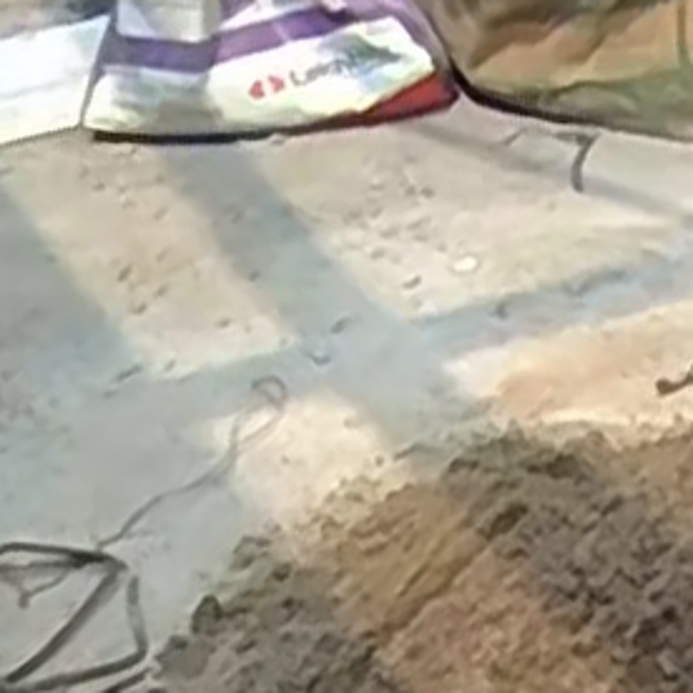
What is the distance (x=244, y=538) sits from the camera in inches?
32.84

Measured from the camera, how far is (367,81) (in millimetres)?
1445

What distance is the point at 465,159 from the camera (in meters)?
1.366

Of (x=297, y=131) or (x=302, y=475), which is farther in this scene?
(x=297, y=131)

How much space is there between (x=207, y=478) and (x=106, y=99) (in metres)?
0.672

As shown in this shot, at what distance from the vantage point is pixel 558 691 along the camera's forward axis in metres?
0.621

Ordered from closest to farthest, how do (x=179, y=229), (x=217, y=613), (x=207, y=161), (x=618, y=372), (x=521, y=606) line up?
(x=521, y=606)
(x=217, y=613)
(x=618, y=372)
(x=179, y=229)
(x=207, y=161)

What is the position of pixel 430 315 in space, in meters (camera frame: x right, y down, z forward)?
(0.056, -0.021, 1.083)

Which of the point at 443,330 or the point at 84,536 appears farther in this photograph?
the point at 443,330

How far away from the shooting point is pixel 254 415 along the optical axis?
3.151 ft

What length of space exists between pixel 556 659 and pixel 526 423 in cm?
31.8

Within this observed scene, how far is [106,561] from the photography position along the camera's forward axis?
0.814 metres

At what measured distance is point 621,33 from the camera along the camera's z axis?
4.522 feet

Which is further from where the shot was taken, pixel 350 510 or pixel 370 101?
pixel 370 101

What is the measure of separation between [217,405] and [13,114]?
2.394ft

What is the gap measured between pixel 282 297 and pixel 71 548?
1.151 ft

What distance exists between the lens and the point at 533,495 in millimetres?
752

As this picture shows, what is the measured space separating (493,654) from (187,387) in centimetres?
40.1

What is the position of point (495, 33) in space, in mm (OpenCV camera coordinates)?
(131, -275, 1444)

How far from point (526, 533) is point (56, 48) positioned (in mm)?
1133

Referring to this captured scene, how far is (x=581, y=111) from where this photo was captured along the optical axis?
141.1 centimetres

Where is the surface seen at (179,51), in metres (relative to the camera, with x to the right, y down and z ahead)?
(-0.148, -0.261, 1.443)

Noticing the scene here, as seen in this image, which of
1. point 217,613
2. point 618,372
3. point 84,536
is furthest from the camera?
point 618,372
